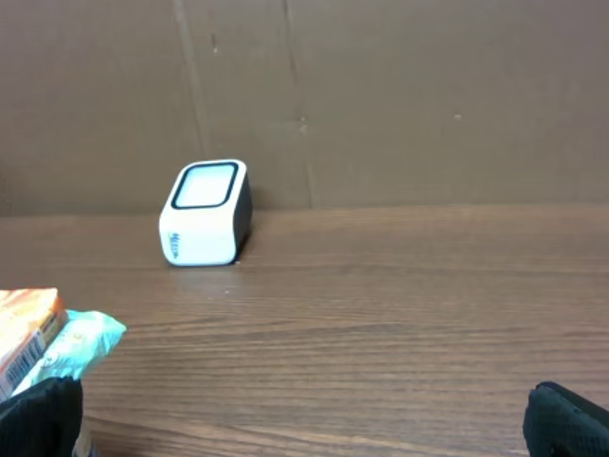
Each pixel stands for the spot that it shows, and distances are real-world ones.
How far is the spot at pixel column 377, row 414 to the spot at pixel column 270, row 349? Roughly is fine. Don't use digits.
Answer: One hundred eleven millimetres
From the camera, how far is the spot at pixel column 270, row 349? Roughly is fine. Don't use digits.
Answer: Three hundred ninety-two millimetres
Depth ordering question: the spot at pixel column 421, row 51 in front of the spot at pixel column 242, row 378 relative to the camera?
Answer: Nope
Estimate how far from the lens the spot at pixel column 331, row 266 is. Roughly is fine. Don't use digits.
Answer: Five hundred four millimetres
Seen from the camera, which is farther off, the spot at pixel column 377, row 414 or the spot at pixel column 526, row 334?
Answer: The spot at pixel column 526, row 334
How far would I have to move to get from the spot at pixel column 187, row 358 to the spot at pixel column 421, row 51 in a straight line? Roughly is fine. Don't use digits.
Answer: Four hundred twenty millimetres
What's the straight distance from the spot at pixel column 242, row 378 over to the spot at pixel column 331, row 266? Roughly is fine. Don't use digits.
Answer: One hundred seventy-seven millimetres
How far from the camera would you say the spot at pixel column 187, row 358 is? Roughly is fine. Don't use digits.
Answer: Three hundred ninety-six millimetres
